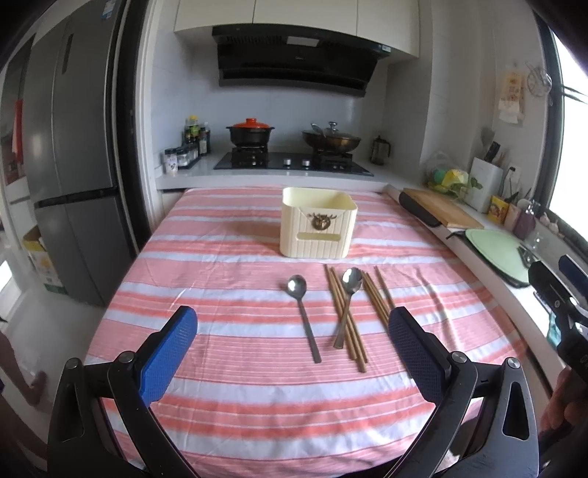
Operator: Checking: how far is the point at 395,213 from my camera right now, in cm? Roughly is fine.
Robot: It's about 79 centimetres away.
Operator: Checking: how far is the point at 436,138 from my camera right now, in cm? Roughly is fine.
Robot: It's about 92 centimetres away.
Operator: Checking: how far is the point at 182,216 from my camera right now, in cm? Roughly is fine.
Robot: It's about 65 centimetres away.
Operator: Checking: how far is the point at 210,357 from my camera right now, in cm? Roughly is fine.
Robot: It's about 28 centimetres away.
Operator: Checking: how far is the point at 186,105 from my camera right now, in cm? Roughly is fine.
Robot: It's about 106 centimetres away.
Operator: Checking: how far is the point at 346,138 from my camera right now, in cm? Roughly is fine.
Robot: It's about 101 centimetres away.
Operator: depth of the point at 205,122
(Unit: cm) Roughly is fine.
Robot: Somewhere near 117 centimetres.
